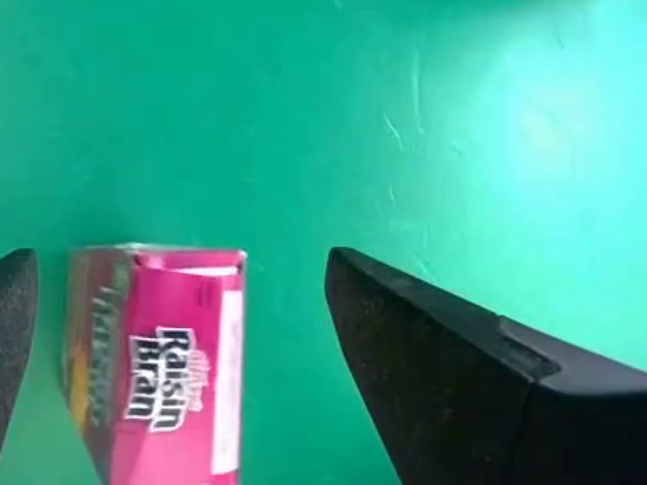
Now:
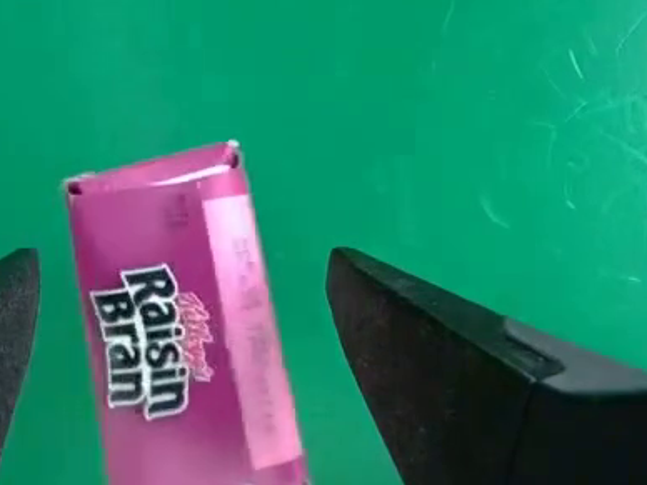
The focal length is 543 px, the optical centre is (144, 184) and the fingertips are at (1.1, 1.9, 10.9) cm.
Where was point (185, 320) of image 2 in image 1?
[193, 369]
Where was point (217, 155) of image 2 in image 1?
[231, 259]
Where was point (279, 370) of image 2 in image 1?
[237, 412]
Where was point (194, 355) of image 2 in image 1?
[193, 393]
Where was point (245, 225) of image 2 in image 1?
[239, 313]
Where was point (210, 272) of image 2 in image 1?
[216, 340]
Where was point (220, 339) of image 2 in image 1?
[212, 385]
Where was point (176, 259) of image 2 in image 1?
[197, 326]
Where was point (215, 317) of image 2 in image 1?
[213, 370]
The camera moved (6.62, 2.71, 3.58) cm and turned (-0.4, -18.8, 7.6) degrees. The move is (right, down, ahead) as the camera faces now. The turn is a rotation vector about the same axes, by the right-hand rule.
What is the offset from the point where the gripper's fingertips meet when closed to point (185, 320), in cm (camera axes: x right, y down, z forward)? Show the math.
Match in image 1: (193, 369)
Lens distortion: small
With the camera's turn undone = (193, 369) rotated by (0.4, 18.8, -7.6) degrees = (412, 361)
Shift in x = 412 - 185 = 227 px
Pixels from centre = 412 - 144 = 268 px
Depth = (focal length · move right - pixels from centre · move ahead) / shift = (543 · 6.62 - 268 · 3.58) / 227 = (3594.66 - 959.44) / 227 = 2635.22 / 227 = 11.6 cm
Right of the camera = (x - centre x) · depth / focal length = (185 - 144) · 11.6 / 543 = 0.9 cm
Down from the camera = (y - centre y) · depth / focal length = (320 - 184) · 11.6 / 543 = 2.9 cm
From the fingertips = (right, down, depth) - fingertips = (0.9, 2.9, 11.6) - (1.1, 1.9, 10.9) = (-0.2, 1.0, 0.7) cm
Would the fingertips close on that exact spot? maybe
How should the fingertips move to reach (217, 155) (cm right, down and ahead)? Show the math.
Match in image 1: (231, 259)
Lens distortion: small
With the camera's turn undone = (231, 259) rotated by (0.4, 18.8, -7.6) degrees = (441, 237)
Shift in x = 441 - 217 = 224 px
Pixels from centre = 441 - 144 = 297 px
Depth = (focal length · move right - pixels from centre · move ahead) / shift = (543 · 6.62 - 297 · 3.58) / 224 = (3594.66 - 1063.26) / 224 = 2531.4 / 224 = 11.3 cm
Right of the camera = (x - centre x) · depth / focal length = (217 - 144) · 11.3 / 543 = 1.5 cm
Down from the camera = (y - centre y) · depth / focal length = (155 - 184) · 11.3 / 543 = -0.6 cm
From the fingertips = (right, down, depth) - fingertips = (1.5, -0.6, 11.3) - (1.1, 1.9, 10.9) = (0.4, -2.5, 0.4) cm
Would the fingertips close on that exact spot? no
